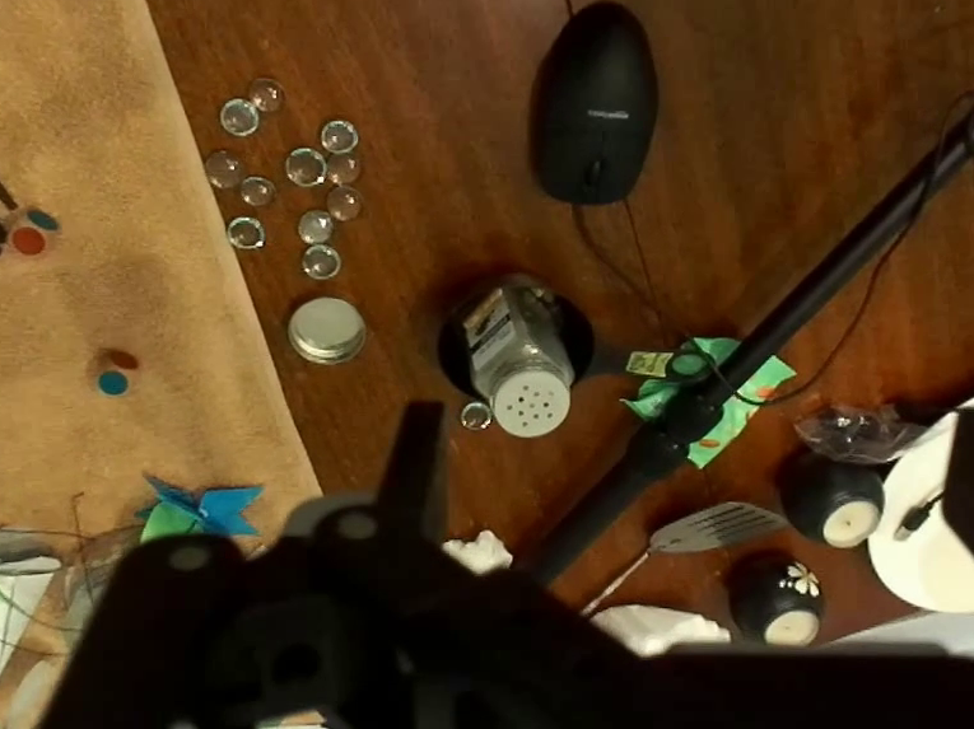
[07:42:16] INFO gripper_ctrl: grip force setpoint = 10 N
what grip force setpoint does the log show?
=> the log shows a grip force setpoint of 10 N.
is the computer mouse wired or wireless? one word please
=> wired
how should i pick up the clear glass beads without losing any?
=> pinch them gently one at a time, since they're smooth and can slip or roll away.
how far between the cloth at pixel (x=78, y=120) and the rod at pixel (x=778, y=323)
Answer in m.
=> It comes to 0.40 meters.
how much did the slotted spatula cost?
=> i can't tell what the spatula cost just from a photo.
